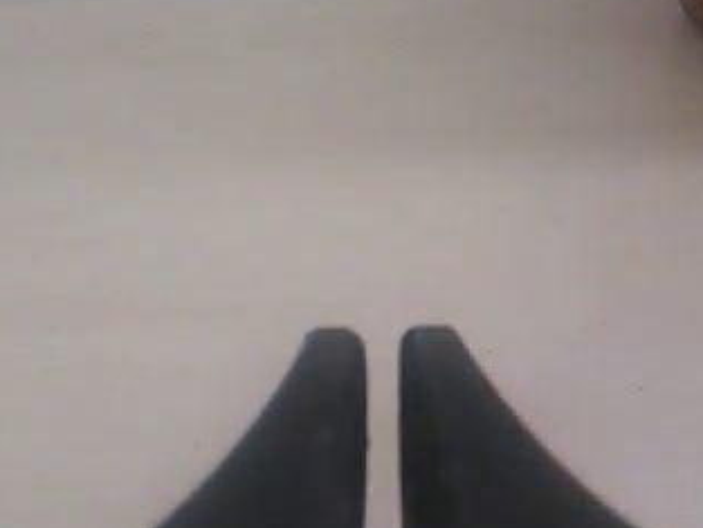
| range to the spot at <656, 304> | 42.0 centimeters |
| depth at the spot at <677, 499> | 34.8 centimeters |
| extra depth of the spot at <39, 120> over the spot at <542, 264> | 10.7 centimeters |
